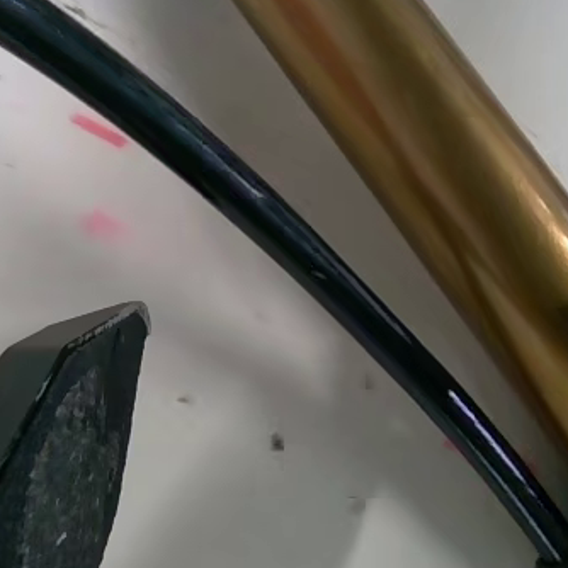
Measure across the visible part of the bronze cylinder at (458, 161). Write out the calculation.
Actual size: about 2.6 cm
Edges: (390, 213), (512, 121)
Size in pixels = sqrt((512 - 390)^2 + (213 - 121)^2) = 153 px
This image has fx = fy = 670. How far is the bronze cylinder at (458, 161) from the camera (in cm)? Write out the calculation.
Depth = focal length * actual size / size in pixels = 670 * 2.6 / 153 = 11.4 cm
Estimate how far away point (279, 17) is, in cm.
11.7
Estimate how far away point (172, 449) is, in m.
0.11
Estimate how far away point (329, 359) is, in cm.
11.9
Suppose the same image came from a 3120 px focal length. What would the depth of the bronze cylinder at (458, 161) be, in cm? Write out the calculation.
Depth = focal length * actual size / size in pixels = 3120 * 2.6 / 153 = 53.0 cm
